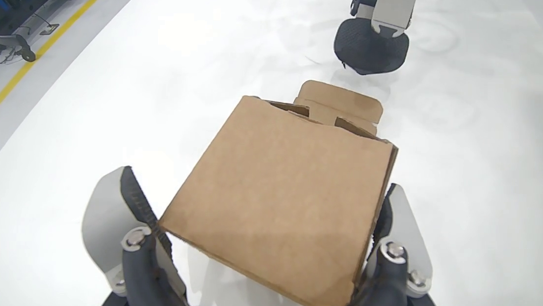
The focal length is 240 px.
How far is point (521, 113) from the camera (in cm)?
21.5
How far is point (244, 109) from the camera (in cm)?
12.4
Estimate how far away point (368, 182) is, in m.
0.102
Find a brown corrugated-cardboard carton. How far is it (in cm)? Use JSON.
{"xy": [282, 200], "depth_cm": 9.7}
